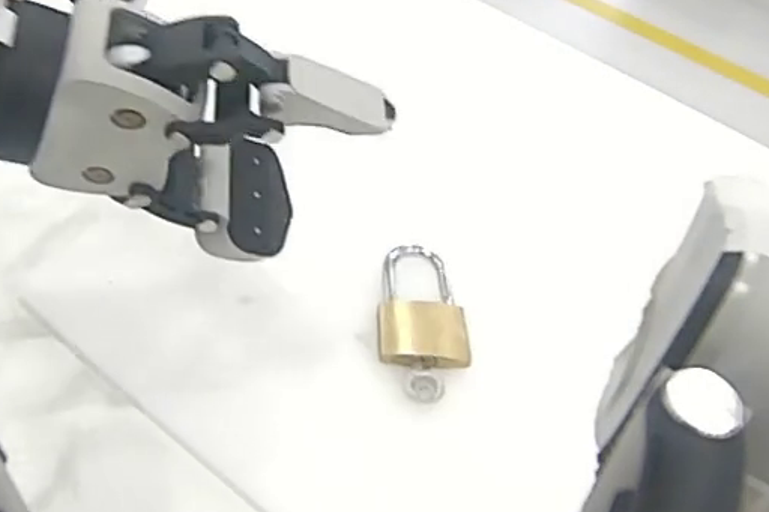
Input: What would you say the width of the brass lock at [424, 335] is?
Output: 4.6 cm
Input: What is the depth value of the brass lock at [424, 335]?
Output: 36.0 cm
